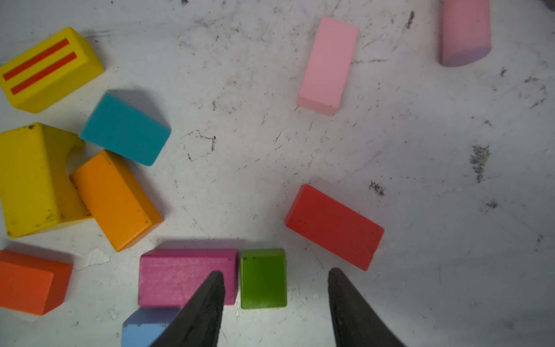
1. Determine the length of the red block at column 322, row 219. Round it. Don't use digits.
Six centimetres.
2. Distance between the teal block at column 118, row 128 and the pink block at column 326, row 73 please
Round it. Don't use digits.
Fourteen centimetres.
3. Quick check: the teal block at column 118, row 128 wider than 5.9 centimetres? Write 1 for yes and 0 for no.
0
4. distance camera the pink block at column 326, row 73
Round it. Don't use digits.
Fourteen centimetres.
5. The pink block at column 326, row 73 — how wide is it in reality? Round it. Don't use digits.
Three centimetres.
